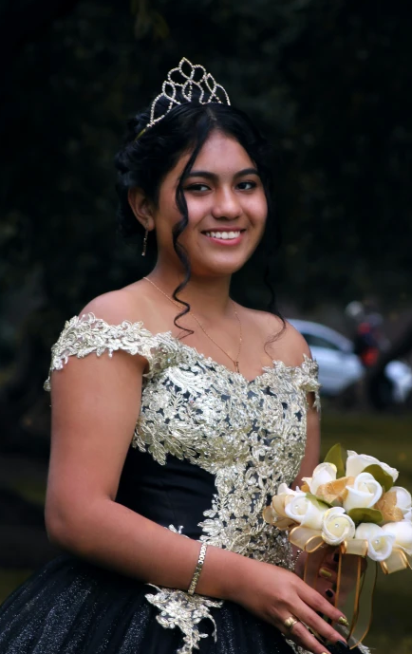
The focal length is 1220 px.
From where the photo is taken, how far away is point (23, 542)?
31.2 feet

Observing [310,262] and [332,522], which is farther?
[310,262]

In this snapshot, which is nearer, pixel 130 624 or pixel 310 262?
pixel 130 624

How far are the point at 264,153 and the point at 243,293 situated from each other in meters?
16.6

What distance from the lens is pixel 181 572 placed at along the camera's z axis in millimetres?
2815

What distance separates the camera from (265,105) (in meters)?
16.8

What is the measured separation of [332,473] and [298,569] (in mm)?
400

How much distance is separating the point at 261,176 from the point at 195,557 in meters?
1.05

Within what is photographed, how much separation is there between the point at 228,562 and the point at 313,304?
3478 cm

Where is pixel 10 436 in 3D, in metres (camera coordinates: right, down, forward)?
(-2.50, 1.40, 15.69)

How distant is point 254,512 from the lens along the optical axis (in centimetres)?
310

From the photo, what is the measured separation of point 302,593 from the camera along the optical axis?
2.76 metres

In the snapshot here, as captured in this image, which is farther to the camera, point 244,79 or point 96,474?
point 244,79

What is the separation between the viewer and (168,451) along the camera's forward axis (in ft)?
9.78

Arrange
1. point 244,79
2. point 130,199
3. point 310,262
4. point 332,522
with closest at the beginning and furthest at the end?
point 332,522 < point 130,199 < point 244,79 < point 310,262

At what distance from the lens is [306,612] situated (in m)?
2.73

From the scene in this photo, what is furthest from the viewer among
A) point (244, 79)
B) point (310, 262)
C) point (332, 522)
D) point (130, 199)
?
point (310, 262)

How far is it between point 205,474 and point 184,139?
86 cm

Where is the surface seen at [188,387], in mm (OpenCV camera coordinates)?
(-43, 150, 3027)

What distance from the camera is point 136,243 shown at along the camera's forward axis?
344cm

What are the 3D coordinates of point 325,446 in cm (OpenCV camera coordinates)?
(178, 179, 1828)

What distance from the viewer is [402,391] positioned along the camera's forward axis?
32907mm

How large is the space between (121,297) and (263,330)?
0.55m
